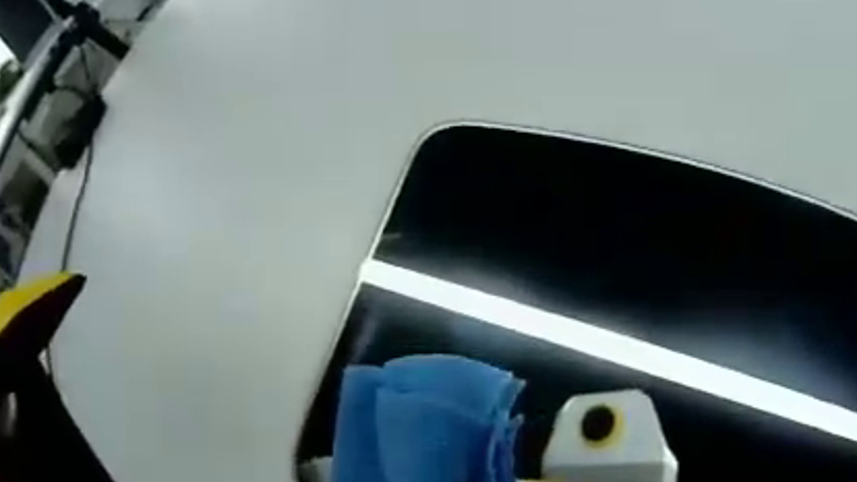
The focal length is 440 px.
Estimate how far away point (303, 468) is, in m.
0.152
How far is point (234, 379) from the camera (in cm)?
18.4
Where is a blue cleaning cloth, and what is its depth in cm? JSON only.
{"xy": [427, 425], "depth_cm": 10.7}
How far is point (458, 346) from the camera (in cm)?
14.1
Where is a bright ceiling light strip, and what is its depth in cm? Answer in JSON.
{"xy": [564, 332], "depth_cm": 12.8}
